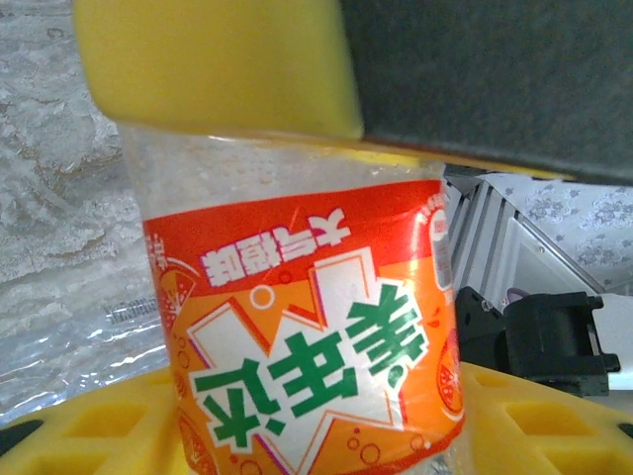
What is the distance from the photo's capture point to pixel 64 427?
0.063 metres

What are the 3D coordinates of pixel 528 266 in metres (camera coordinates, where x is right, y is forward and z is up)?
(0.306, 0.569, -0.042)

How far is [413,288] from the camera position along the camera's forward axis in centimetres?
5.4

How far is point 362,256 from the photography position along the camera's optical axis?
0.170ft

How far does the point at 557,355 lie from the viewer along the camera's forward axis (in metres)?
0.296

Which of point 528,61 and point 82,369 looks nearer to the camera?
point 528,61

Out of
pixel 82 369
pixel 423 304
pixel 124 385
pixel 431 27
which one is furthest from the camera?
pixel 82 369

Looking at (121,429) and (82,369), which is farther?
(82,369)

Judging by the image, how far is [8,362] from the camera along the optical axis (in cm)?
23.9

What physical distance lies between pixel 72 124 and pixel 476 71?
378 millimetres

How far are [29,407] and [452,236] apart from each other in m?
0.466

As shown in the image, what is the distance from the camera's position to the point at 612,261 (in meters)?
0.600

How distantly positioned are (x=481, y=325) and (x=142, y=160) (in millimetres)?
458

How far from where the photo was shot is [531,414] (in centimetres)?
6.9

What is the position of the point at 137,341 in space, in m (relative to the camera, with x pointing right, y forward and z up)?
(-0.120, 0.253, -0.068)

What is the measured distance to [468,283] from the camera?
0.484 m

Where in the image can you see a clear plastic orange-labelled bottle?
(308, 328)

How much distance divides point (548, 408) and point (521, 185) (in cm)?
59.3
